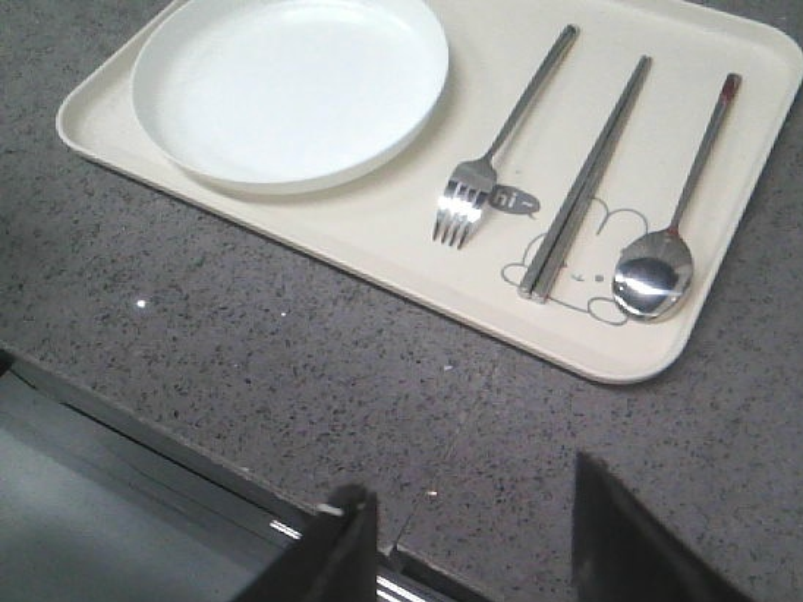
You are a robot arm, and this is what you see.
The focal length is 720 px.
In a copy of this image mirrored left-to-right, is the spoon @ <652, 274> to the left or right of the fork @ <466, 191>?
left

Which direction, right or left, do you sweep the spoon @ <652, 274> to get it closer to the gripper, as the camera sees it?
left

